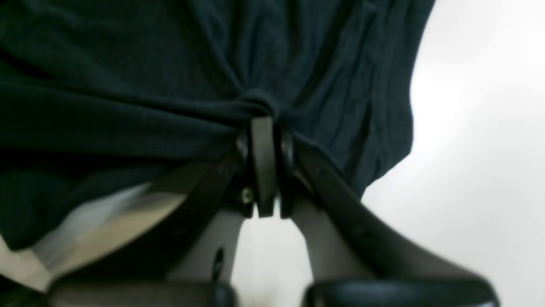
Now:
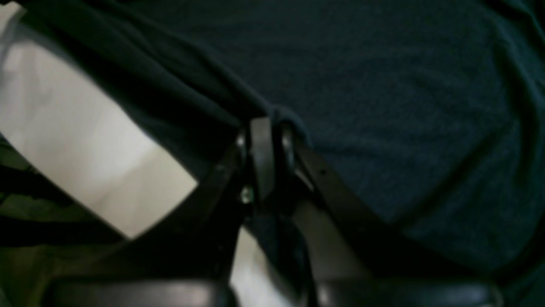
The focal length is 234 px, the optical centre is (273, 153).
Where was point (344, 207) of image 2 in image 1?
on the gripper
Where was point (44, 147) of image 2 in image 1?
out of view
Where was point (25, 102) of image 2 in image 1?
out of view
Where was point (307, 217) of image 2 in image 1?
on the gripper
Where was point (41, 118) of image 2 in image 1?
out of view
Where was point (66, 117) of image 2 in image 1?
out of view
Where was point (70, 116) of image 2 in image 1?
out of view
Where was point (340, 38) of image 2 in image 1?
out of view
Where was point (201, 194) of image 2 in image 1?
on the gripper
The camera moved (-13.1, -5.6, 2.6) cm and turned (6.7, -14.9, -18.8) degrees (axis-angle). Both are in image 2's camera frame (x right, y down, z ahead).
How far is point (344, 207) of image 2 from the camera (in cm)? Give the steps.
In image 1: it moves with the camera, so can't triangulate
Estimated depth ≈ 6.6 cm
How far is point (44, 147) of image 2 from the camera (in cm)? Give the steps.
In image 1: out of view, so can't triangulate
Estimated depth ≈ 20.6 cm
